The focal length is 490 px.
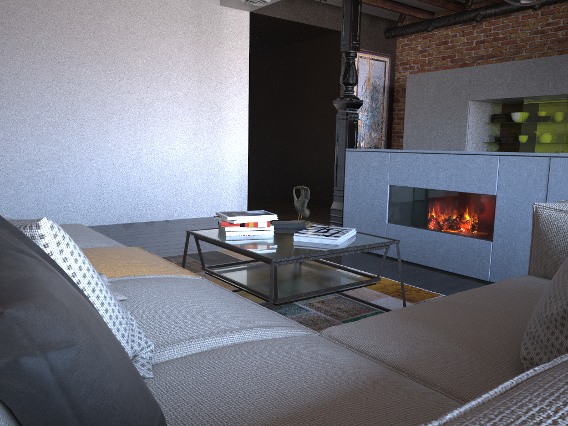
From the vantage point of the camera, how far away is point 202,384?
0.89 m

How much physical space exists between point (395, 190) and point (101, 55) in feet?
10.5

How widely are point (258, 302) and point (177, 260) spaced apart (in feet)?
3.69

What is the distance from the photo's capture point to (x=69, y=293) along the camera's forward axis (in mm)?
594

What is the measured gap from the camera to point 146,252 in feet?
7.21

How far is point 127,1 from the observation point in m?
4.97

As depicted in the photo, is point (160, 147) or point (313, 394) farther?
point (160, 147)

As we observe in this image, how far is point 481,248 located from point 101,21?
409 centimetres

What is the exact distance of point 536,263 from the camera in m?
1.92

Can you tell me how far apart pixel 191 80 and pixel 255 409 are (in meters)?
5.12

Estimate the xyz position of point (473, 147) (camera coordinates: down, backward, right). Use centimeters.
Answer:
(-82, -588, 227)

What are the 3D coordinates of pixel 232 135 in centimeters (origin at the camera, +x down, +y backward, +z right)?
(-97, -589, -61)

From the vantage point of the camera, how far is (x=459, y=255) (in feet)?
10.9

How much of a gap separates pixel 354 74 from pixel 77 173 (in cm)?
286

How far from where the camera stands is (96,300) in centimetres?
87

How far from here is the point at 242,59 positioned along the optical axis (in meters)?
5.84

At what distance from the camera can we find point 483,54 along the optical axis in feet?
20.6

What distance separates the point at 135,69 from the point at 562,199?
4141mm

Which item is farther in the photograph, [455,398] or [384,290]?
[384,290]

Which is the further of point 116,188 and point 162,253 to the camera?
point 116,188

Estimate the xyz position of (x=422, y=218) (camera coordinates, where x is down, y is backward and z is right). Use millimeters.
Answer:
(19, -3567, 1008)

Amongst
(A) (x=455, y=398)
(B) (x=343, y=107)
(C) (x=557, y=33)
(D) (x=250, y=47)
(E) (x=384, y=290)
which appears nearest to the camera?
(A) (x=455, y=398)

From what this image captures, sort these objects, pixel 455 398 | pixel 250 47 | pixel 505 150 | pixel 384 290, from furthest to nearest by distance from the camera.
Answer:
pixel 250 47, pixel 505 150, pixel 384 290, pixel 455 398
